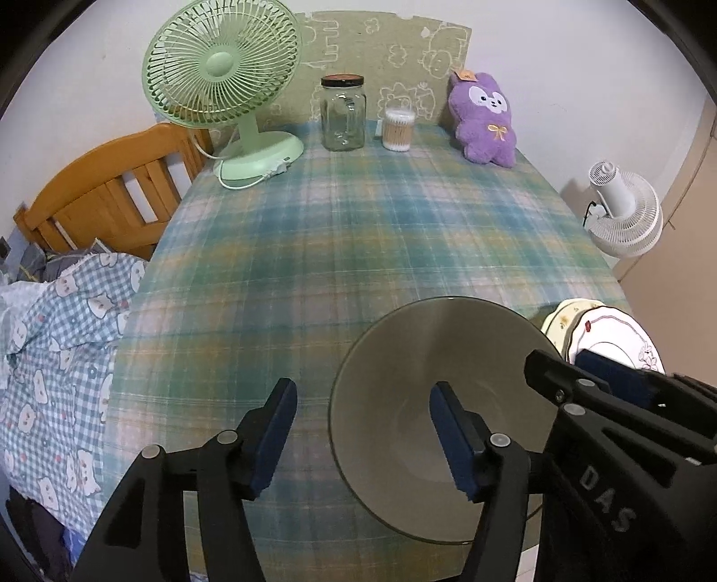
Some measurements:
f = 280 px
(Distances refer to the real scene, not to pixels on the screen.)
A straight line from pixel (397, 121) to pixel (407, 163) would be 8cm long.
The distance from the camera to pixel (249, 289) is 27cm.
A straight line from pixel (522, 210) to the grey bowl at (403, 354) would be 37cm long.
